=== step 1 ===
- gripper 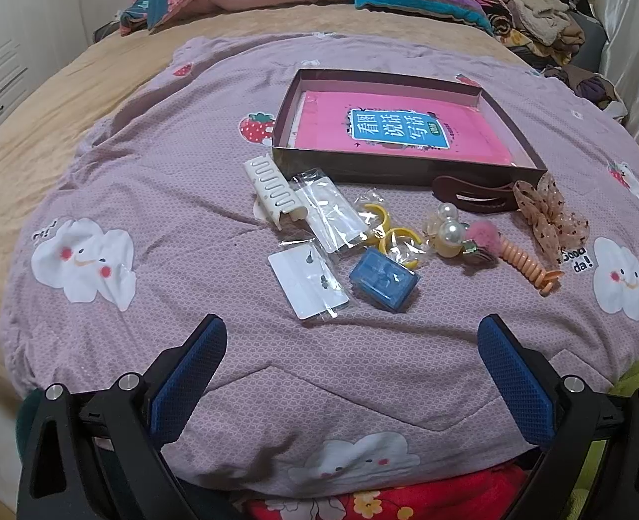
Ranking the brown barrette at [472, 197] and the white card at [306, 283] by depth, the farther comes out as the brown barrette.
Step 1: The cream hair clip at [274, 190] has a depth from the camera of 247 millimeters.
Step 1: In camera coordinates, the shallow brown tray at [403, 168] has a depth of 276 millimeters.
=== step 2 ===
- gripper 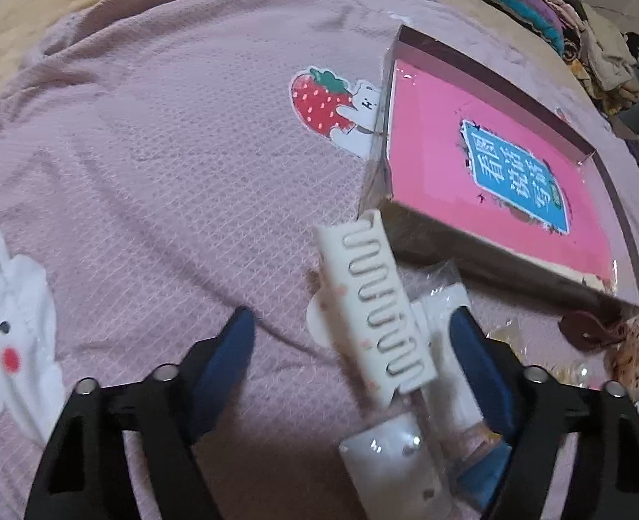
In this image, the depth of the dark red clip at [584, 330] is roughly 153 millimeters.
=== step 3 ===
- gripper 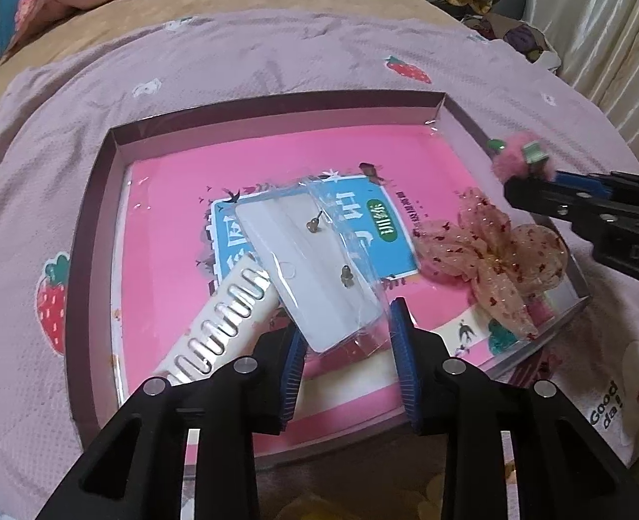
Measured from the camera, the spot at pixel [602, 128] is 330 millimeters away.
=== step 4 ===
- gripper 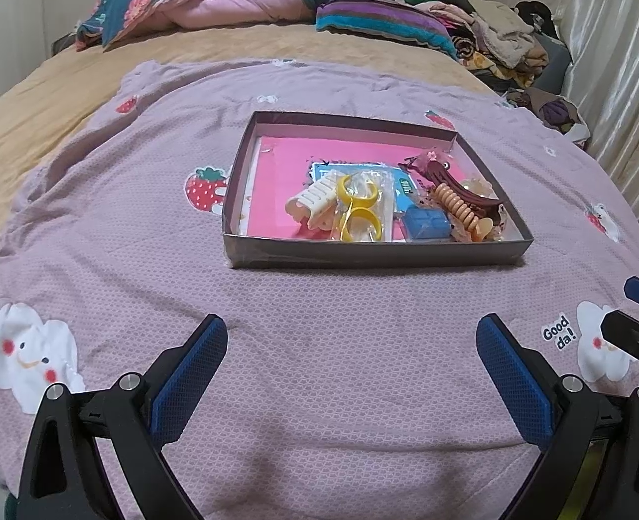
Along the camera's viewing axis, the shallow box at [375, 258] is 253 millimeters out.
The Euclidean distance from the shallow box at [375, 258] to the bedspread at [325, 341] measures 81 millimeters.
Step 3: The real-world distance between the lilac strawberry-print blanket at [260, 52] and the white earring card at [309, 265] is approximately 319 millimeters.
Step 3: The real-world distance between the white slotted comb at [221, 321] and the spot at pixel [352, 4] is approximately 690 millimeters.
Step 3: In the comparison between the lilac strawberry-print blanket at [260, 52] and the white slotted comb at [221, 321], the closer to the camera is the white slotted comb.
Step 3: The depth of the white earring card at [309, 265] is 115 millimeters.
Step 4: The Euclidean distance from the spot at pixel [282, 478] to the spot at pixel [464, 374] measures 155 millimeters.
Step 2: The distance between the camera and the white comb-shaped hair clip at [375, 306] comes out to 108 millimeters.
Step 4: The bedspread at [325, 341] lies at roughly 222 millimeters from the camera.
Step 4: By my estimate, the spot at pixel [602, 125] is 983 millimeters from the camera.
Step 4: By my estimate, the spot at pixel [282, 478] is 158 millimeters from the camera.
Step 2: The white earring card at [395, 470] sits 112 millimeters from the camera.
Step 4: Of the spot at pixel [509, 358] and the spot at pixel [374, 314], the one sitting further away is the spot at pixel [374, 314].
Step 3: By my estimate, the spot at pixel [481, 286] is 158 millimeters from the camera.
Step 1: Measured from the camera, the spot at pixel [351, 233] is 245 millimeters away.
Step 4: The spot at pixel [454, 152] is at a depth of 407 millimeters.
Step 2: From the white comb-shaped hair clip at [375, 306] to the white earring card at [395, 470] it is 81 millimeters.
